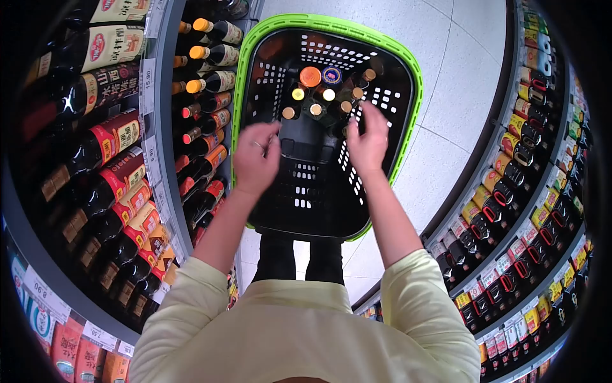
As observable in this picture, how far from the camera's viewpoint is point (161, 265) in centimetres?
37.9

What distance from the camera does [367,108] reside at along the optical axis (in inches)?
12.84

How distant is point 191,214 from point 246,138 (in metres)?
0.46

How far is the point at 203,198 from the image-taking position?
647 millimetres

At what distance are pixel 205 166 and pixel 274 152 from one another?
358 mm

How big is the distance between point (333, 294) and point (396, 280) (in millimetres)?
236

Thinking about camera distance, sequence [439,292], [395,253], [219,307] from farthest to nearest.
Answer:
[395,253] > [219,307] > [439,292]

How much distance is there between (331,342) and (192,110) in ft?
1.75

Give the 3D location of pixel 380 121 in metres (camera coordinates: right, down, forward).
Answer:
(0.144, -0.139, 0.328)

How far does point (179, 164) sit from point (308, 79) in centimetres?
45.6

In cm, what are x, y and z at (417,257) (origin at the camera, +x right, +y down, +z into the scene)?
(18.8, 10.3, 27.1)

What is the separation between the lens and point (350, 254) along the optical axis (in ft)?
4.29

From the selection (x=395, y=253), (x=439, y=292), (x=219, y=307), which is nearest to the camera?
(x=439, y=292)

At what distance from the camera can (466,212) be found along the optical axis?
0.83m

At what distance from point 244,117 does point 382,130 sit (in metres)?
0.26

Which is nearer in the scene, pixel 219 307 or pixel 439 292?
pixel 439 292

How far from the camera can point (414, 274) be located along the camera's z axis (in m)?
0.25

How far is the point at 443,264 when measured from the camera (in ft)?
3.06

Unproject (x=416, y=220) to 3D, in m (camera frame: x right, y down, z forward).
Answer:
(0.739, 0.164, 1.123)

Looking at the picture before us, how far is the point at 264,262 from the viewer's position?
564 millimetres

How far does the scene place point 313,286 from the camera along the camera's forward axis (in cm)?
46.2
